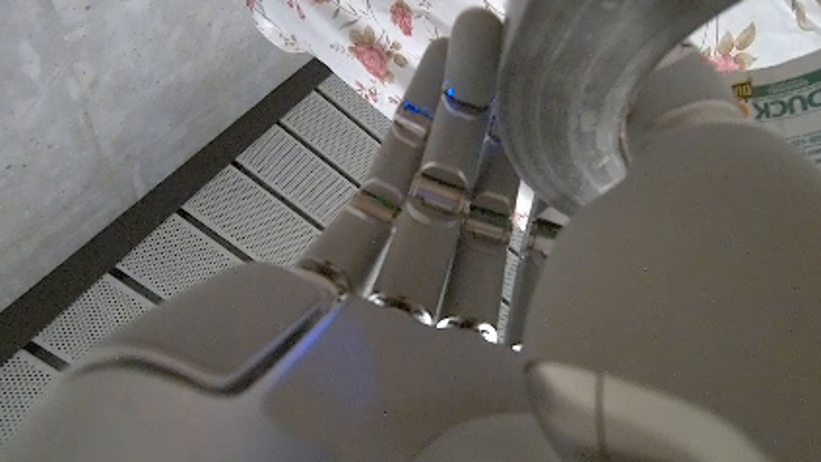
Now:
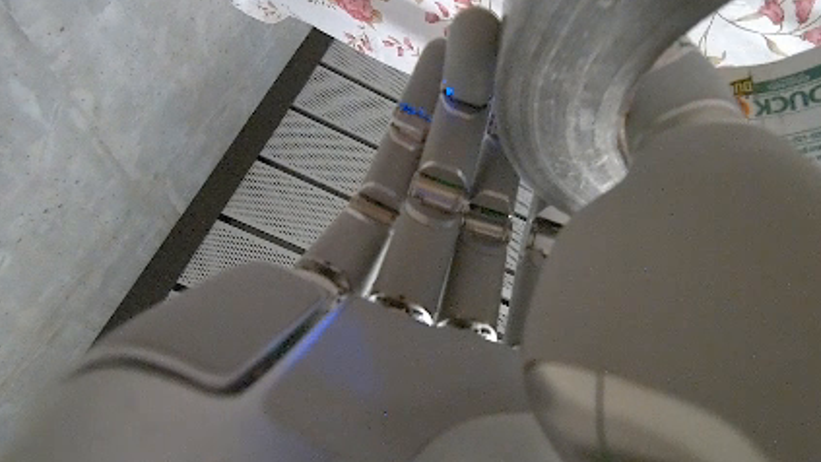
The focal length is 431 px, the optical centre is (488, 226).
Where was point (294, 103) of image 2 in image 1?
[281, 120]
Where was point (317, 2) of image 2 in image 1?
[338, 50]
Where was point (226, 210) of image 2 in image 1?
[186, 205]
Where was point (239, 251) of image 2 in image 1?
[187, 246]
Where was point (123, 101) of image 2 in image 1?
[120, 82]
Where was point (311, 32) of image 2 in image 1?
[312, 60]
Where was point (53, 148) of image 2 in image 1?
[38, 110]
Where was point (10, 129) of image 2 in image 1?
[5, 84]
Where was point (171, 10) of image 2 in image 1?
[193, 13]
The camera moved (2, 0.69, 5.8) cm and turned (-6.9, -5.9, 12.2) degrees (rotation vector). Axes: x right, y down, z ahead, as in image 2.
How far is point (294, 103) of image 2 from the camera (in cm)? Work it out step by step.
Match in image 1: (281, 120)
Lens distortion: small, but non-square pixels can throw off triangulation
Depth by eye ≈ 138.2 cm
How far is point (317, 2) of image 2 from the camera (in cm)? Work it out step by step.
Match in image 1: (338, 50)
Lens distortion: small, but non-square pixels can throw off triangulation
Depth by eye ≈ 64.9 cm
